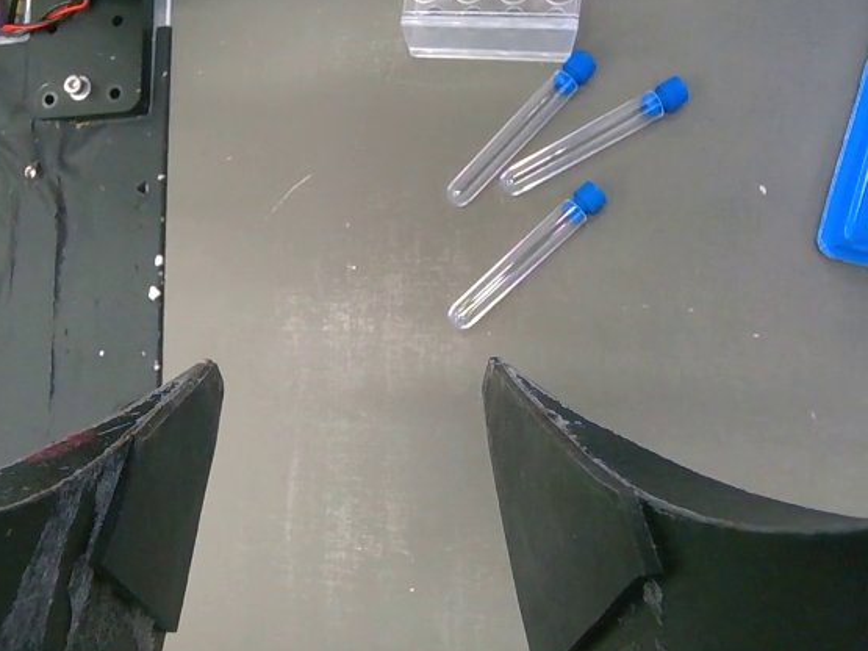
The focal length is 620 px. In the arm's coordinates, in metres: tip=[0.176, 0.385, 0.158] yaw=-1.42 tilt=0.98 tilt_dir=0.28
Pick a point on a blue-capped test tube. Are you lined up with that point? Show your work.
Blue-capped test tube: at (660, 102)
Going straight down, the gripper lands at: (412, 366)
Gap right in the image: about 0.112 m
Gap up in the image: about 0.116 m
Image right, in the arm's axes = (cos(yaw), sin(yaw)) = (cos(-1.42), sin(-1.42)) = (0.150, -0.989)
Image up, in the arm's axes = (-sin(yaw), cos(yaw)) = (0.989, 0.150)
Move = gap right * image right + gap up * image up = 0.112 * (0.150, -0.989) + 0.116 * (0.989, 0.150) = (0.132, -0.093) m
New position = tip + move = (0.176, 0.385) + (0.132, -0.093) = (0.308, 0.292) m
Distance to move = sqrt(0.132^2 + (-0.093)^2) = 0.161 m
Lined up (within 0.02 m)? 0.161 >= 0.02, so no
